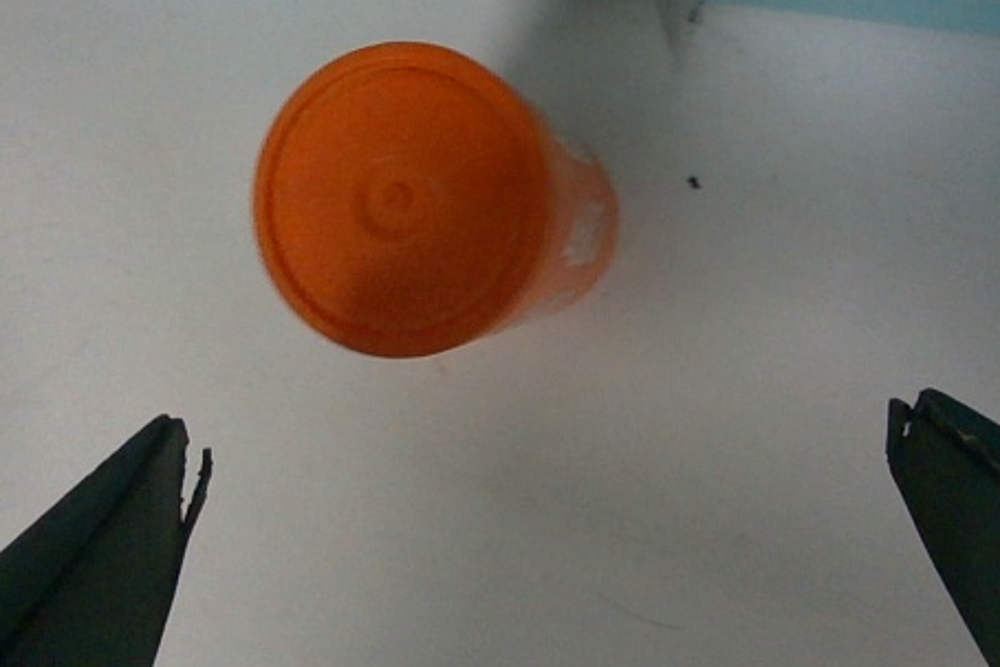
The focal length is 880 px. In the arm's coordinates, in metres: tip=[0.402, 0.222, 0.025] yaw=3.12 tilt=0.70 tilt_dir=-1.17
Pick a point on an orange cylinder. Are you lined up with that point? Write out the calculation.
Orange cylinder: at (426, 216)
Going straight down, the gripper lands at: (621, 372)
Gap right in the picture ≈ -0.019 m
Gap up in the picture ≈ 0.027 m
Picture right, in the arm's axes = (cos(yaw), sin(yaw)) = (cos(3.12), sin(3.12)) = (-1.000, 0.022)
Picture up, in the arm's axes = (-sin(yaw), cos(yaw)) = (-0.022, -1.000)
Move = gap right · picture right + gap up · picture up = -0.019 · (-1.000, 0.022) + 0.027 · (-0.022, -1.000) = (0.018, -0.027) m
New position = tip + move = (0.402, 0.222) + (0.018, -0.027) = (0.420, 0.195) m
Distance to move = √(0.018² + (-0.027)²) = 0.032 m
Lined up (within 0.02 m)? 0.032 ≥ 0.02, so no
